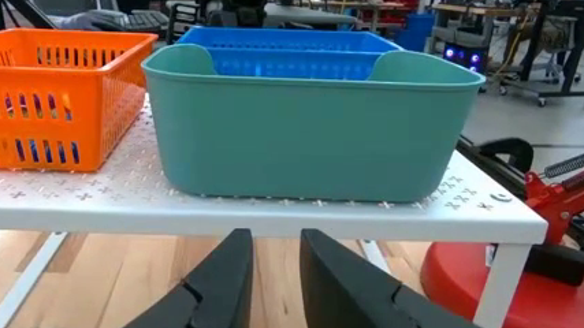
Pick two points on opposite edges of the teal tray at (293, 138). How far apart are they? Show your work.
True size ≈ 13.5 cm
Opposite edges: (154, 118), (461, 128)
Size in the image = √((461 - 154)² + (128 - 118)²) = 307 px
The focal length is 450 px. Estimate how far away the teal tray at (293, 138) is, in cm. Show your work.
Distance from the camera = focal length · true size / size in the image = 450 · 13.5 / 307 = 19.8 cm
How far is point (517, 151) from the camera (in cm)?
62.1
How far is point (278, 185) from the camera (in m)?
0.208
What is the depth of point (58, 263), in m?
0.387
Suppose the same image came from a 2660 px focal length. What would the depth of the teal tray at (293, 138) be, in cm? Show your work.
Distance from the camera = focal length · true size / size in the image = 2660 · 13.5 / 307 = 117.0 cm
